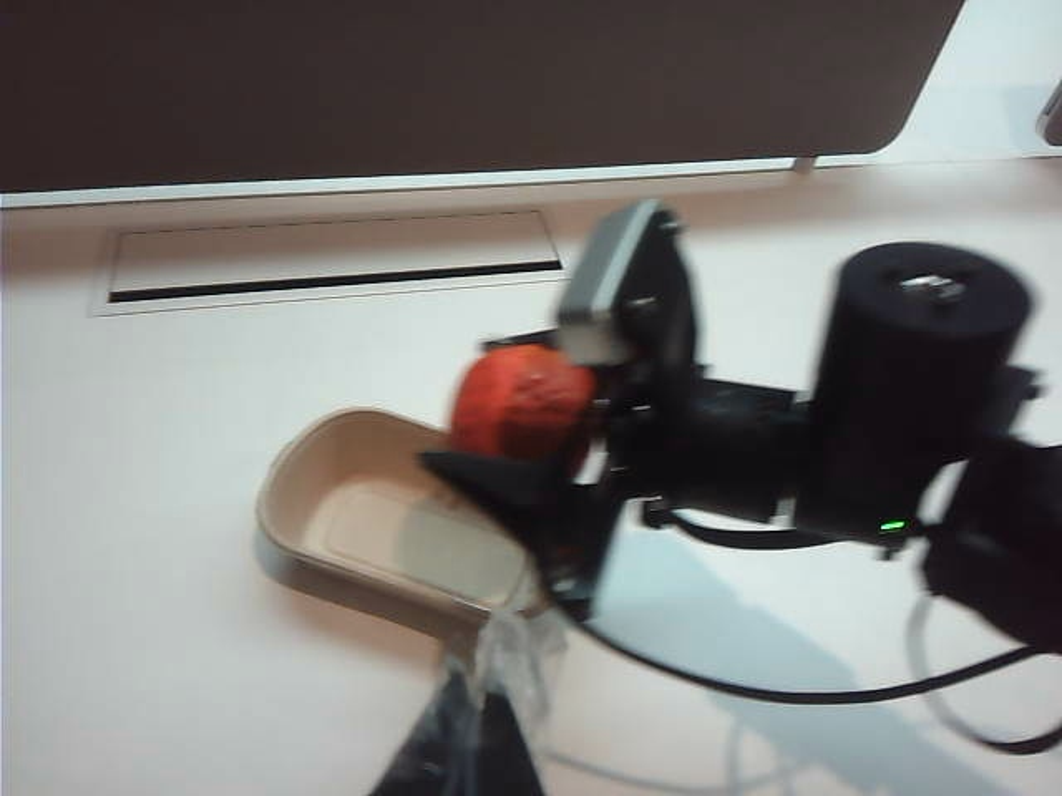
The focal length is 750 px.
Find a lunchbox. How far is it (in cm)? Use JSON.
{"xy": [294, 519], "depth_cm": 46.3}
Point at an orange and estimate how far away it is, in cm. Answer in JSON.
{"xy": [523, 403], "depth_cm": 32.3}
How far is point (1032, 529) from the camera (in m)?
0.250
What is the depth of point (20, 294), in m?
0.603
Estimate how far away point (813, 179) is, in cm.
85.0
